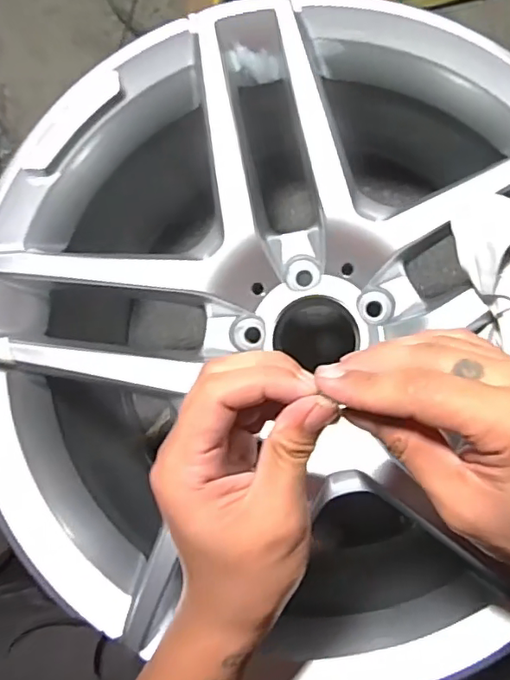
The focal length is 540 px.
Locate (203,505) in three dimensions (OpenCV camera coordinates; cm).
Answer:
(-1.9, 7.0, 23.7)

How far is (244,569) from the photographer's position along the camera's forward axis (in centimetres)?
23.9

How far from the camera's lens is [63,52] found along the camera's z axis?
0.952 meters

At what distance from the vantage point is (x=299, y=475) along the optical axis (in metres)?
0.238

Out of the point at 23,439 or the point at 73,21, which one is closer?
the point at 23,439

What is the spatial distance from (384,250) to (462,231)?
64 millimetres

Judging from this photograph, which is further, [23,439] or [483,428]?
[23,439]

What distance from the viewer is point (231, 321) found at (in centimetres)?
44.5

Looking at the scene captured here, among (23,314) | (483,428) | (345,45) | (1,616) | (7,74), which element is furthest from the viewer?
(7,74)

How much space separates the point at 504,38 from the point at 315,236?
0.721 metres

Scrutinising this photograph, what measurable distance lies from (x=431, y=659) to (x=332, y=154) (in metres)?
0.376

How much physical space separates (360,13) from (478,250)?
0.208 meters

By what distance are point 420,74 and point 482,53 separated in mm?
49

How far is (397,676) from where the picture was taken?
38.3 centimetres

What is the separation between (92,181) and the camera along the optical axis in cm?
45.7

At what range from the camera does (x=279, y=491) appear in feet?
0.779

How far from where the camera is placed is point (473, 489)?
210 mm

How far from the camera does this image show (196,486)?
235 mm

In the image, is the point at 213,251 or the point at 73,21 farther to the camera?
the point at 73,21

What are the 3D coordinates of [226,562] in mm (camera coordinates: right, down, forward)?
(-10, 95, 238)

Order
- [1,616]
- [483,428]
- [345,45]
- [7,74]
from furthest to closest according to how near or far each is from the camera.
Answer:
[7,74] → [345,45] → [1,616] → [483,428]

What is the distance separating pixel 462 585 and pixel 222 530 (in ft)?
0.816

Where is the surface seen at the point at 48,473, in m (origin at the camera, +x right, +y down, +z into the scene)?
(-0.152, 0.102, 0.449)
